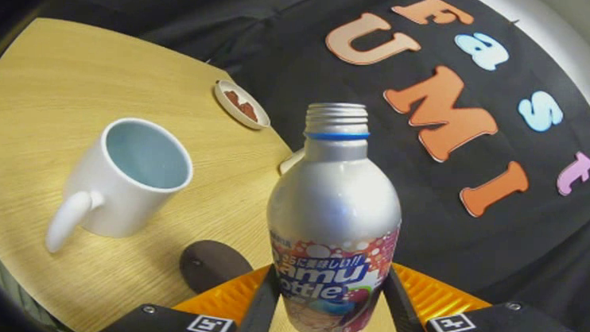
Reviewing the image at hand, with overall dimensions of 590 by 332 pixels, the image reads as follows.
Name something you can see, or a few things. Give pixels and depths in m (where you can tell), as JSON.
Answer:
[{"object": "bottle", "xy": [333, 223], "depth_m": 0.100}, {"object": "bench", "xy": [47, 80]}, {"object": "cup", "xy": [123, 179]}, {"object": "small dish", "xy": [242, 105]}, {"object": "dark coaster", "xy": [211, 265]}]

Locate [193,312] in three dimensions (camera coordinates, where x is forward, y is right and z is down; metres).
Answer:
(0.086, -0.046, 0.071)

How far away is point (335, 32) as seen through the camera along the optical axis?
910 mm

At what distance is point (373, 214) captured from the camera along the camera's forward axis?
0.102 m

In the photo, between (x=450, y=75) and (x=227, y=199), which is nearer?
(x=227, y=199)

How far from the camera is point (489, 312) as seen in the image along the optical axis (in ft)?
0.192

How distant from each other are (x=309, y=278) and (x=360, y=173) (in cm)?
6.2

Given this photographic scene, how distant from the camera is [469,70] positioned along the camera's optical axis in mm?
705

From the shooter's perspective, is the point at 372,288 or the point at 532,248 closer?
the point at 372,288

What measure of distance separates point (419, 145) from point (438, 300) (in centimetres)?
75.3

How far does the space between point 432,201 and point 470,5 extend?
1.027 metres

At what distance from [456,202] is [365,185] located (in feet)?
2.475

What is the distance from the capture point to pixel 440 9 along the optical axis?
755 millimetres

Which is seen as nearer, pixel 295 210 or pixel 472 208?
pixel 295 210

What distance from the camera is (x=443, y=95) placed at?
73.2 cm

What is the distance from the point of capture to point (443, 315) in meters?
0.072

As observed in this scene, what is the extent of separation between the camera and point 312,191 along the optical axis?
0.347 ft

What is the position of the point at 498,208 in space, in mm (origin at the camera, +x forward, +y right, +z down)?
(622, 654, 157)
